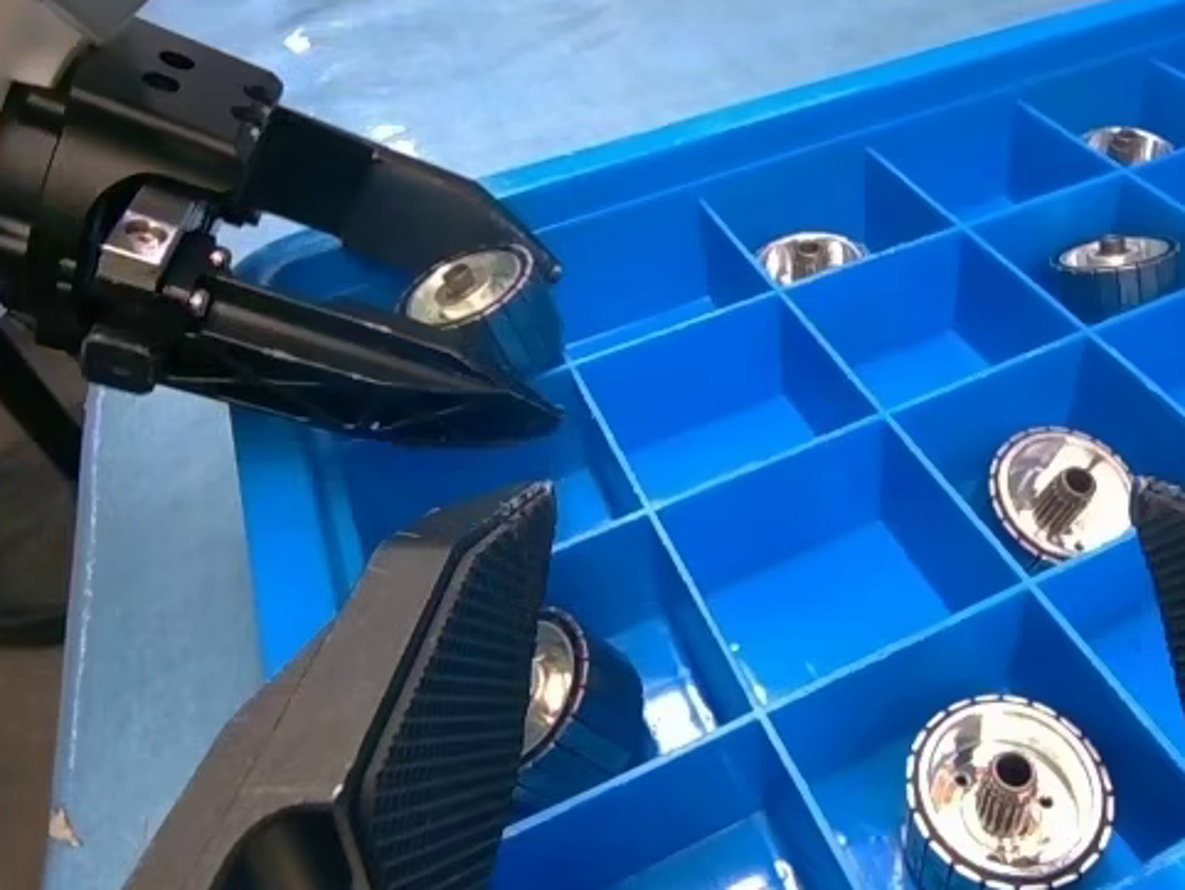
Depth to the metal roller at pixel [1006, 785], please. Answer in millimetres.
170 millimetres
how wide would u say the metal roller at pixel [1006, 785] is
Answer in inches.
1.6 inches
